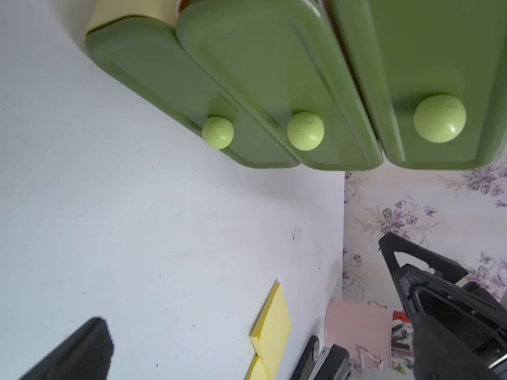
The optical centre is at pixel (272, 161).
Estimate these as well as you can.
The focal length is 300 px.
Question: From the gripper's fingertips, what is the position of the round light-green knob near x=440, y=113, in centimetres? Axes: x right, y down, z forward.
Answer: 8.3, -7.2, 5.2

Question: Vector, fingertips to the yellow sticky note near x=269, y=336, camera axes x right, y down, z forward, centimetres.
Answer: 0.0, 15.0, 27.5

